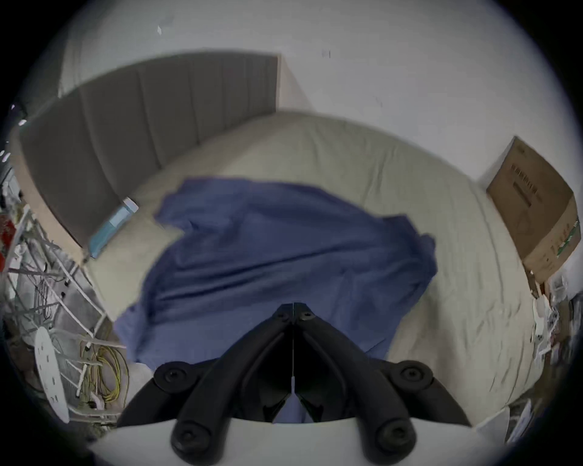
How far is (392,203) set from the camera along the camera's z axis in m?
0.338

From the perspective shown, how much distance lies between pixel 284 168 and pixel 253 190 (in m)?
0.124

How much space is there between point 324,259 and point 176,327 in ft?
0.700

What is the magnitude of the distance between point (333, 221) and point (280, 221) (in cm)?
8.7

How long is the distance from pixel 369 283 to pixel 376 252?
0.051m

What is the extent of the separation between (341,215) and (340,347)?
24.5 cm

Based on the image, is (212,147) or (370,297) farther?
(212,147)

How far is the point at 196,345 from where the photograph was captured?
15.1 centimetres

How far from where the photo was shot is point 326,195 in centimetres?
31.5

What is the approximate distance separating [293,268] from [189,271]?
0.140m

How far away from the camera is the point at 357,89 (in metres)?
0.661

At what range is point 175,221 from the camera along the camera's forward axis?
25.2cm

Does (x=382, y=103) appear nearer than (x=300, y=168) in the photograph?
No

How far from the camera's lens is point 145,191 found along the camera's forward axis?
324mm

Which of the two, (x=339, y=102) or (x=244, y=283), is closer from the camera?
(x=244, y=283)

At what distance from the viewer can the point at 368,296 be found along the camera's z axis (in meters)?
0.199

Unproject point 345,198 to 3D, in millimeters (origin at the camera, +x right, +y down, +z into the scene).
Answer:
(107, -71, 331)

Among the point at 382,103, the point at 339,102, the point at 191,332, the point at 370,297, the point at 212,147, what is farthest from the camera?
the point at 339,102

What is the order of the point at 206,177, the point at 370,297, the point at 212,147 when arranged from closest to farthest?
the point at 370,297, the point at 206,177, the point at 212,147

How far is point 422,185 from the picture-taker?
41.9cm

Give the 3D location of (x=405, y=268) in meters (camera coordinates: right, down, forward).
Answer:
(0.173, 0.052, 0.223)

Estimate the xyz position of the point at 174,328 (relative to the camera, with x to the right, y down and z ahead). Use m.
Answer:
(-0.142, 0.114, 0.157)

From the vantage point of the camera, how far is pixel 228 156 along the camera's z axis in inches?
16.72
